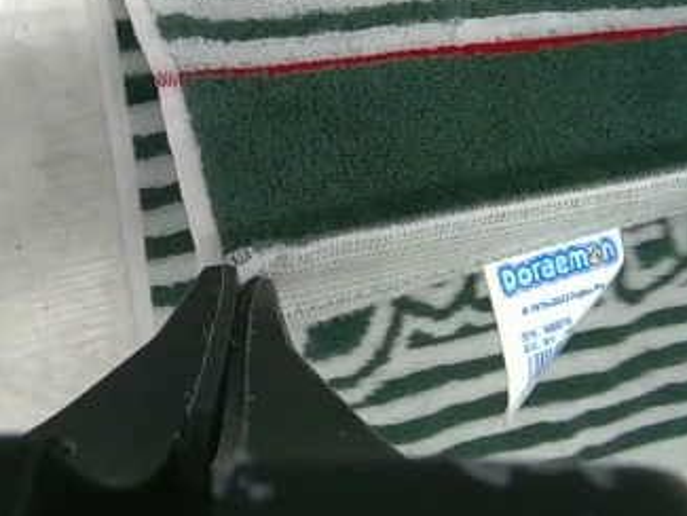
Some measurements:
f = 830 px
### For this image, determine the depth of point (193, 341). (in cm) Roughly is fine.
~11 cm.

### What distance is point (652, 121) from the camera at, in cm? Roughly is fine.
~27 cm.

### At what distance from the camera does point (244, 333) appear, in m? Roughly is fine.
~0.11 m.

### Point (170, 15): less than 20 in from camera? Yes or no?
Yes.

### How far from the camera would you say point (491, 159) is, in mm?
~256 mm.

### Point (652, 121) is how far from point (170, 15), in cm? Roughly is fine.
~16 cm.

